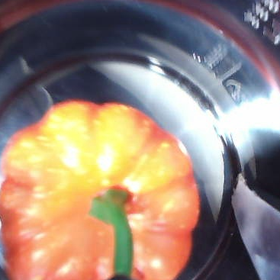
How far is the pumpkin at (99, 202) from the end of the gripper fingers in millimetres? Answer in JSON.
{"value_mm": 33}
